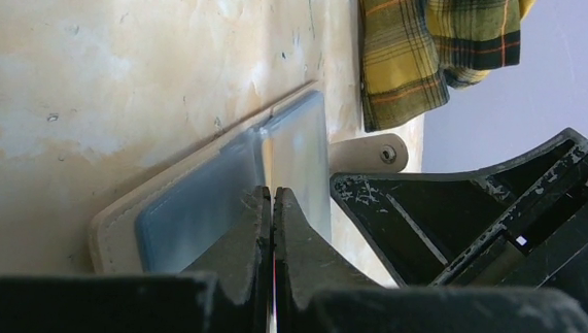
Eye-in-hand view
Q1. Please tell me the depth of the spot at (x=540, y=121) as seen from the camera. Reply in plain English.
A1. I'd say 56.0 centimetres.

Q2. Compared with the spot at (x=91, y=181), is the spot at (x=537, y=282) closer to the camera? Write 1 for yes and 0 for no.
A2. 0

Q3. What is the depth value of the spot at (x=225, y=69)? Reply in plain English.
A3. About 16.3 centimetres from the camera.

